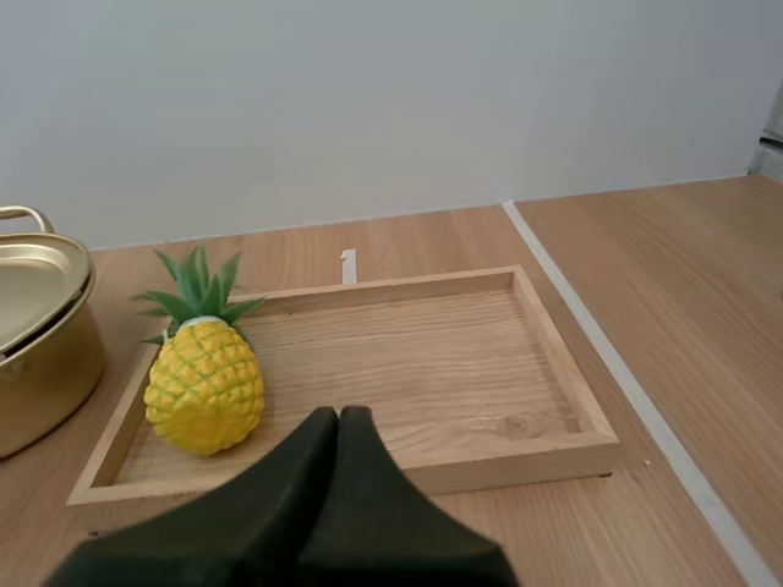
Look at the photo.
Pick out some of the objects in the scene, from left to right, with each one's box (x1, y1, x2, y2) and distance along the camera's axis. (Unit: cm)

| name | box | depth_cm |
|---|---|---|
| gold metal pot | [0, 207, 105, 459] | 26.6 |
| wooden tray | [69, 267, 618, 532] | 28.1 |
| yellow toy pineapple | [136, 245, 264, 455] | 22.0 |

